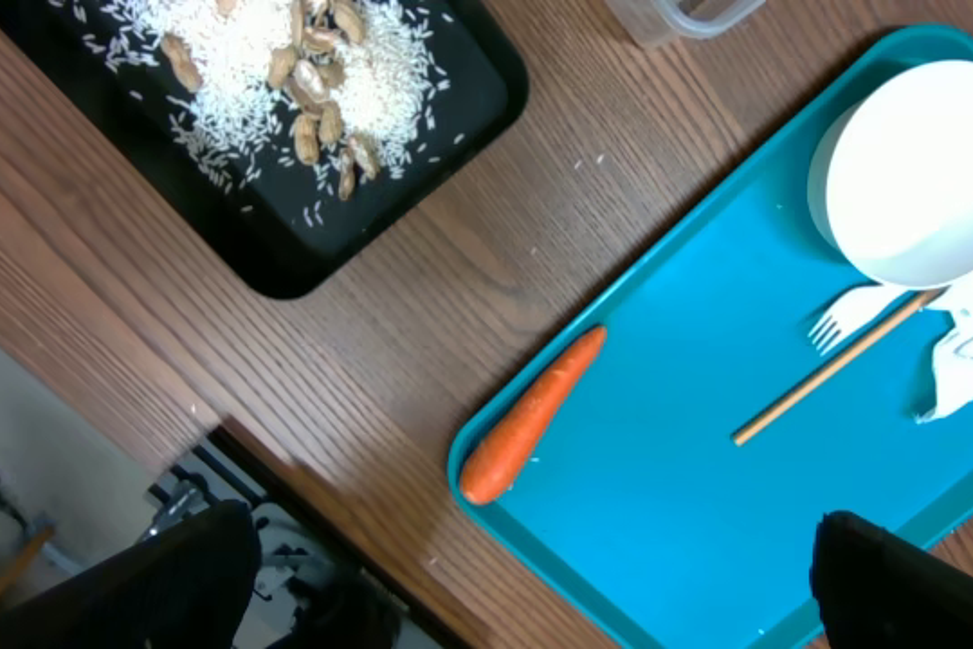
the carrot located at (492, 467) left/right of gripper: left
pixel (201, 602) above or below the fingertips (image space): below
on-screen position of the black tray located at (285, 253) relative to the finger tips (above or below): above
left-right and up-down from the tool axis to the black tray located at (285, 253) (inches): 5.8 to the left; 1.6 down
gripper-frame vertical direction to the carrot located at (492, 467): down
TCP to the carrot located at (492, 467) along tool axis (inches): 8.4
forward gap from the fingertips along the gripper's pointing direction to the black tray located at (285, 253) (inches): 10.1
